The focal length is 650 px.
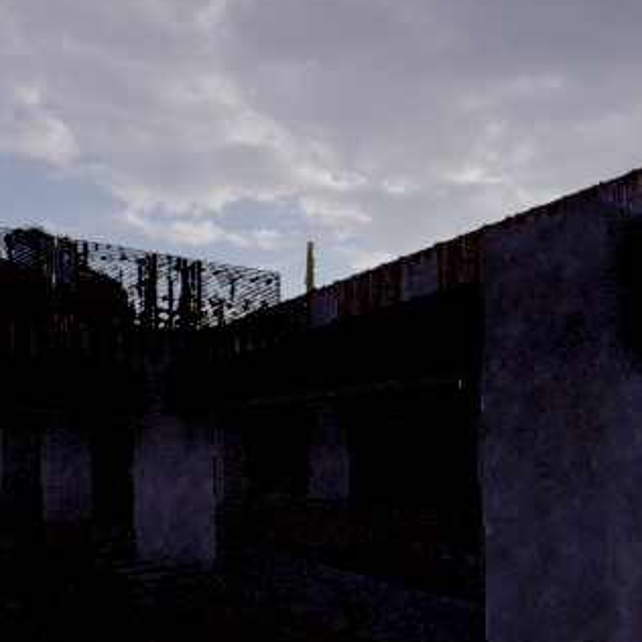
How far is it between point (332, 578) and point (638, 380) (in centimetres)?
592

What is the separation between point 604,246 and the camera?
7.63 feet

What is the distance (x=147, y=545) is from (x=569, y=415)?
17.0ft

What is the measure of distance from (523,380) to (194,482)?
15.4 feet

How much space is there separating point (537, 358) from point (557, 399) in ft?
0.63

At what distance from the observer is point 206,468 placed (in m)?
6.60

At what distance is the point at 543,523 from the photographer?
2360mm

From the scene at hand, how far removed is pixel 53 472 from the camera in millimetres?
10532

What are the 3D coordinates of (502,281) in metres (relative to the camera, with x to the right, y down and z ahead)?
(0.76, -0.16, 2.71)

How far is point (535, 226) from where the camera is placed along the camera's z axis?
2.59 m

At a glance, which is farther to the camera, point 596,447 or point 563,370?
point 563,370

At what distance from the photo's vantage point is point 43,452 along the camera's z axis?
1087 cm

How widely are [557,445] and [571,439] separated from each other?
7 cm

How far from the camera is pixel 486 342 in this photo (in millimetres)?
2743

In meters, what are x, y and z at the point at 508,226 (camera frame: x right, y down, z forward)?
(5.46, -2.66, 19.00)

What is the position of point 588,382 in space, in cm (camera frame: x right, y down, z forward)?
(98, 22, 228)

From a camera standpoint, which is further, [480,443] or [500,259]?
[480,443]

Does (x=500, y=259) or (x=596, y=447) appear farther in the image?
(x=500, y=259)

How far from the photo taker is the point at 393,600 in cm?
632

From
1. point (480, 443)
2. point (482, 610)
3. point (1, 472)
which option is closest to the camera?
point (482, 610)

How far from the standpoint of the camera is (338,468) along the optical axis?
43.3 feet

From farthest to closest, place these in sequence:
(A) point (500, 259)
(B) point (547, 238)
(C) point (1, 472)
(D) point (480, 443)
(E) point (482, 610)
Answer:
(C) point (1, 472), (D) point (480, 443), (E) point (482, 610), (A) point (500, 259), (B) point (547, 238)

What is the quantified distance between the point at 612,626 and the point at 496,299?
1.37 meters
